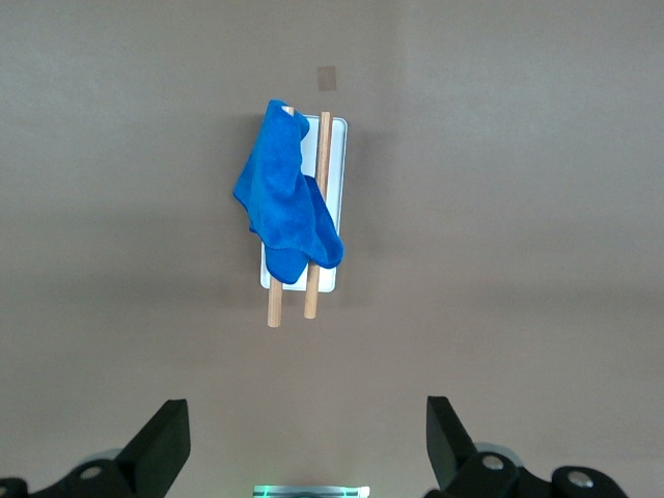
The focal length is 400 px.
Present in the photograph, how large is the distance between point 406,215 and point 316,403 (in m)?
0.326

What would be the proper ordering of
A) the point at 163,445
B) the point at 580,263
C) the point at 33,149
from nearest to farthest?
the point at 163,445, the point at 33,149, the point at 580,263

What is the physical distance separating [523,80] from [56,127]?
618mm

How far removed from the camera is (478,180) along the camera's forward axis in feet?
1.844

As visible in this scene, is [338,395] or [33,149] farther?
[338,395]

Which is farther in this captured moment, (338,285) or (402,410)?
(402,410)

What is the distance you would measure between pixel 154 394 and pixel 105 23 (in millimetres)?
519

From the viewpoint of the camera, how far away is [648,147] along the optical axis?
0.563 meters

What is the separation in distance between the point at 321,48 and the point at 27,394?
2.179ft

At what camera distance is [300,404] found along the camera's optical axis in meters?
0.636

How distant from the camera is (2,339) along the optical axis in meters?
0.585

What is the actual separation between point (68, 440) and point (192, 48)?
0.618 meters

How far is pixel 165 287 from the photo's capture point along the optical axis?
1.899 ft

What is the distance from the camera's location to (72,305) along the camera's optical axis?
1.897 feet

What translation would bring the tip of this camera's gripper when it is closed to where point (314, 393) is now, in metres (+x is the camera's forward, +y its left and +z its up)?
(0.469, 0.022, -0.159)

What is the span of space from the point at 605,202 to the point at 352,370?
450mm

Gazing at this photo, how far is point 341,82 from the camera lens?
52.2cm

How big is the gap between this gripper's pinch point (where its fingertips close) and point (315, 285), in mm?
320

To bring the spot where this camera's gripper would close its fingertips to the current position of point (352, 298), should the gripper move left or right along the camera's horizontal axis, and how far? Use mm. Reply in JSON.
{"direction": "right", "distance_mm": 35}

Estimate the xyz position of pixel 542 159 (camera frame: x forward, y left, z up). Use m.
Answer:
(0.560, -0.290, 0.132)

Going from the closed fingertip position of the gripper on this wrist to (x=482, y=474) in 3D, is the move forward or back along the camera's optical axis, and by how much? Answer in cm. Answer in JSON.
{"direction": "back", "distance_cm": 6.5}

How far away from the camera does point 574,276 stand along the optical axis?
60.5 cm

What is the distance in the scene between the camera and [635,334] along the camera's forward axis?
63.4 cm

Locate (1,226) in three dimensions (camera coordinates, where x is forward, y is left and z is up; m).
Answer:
(0.546, 0.457, 0.037)

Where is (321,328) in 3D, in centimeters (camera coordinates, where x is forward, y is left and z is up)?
(60.6, 2.1, -11.3)

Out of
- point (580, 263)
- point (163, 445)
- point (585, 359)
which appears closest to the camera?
point (163, 445)
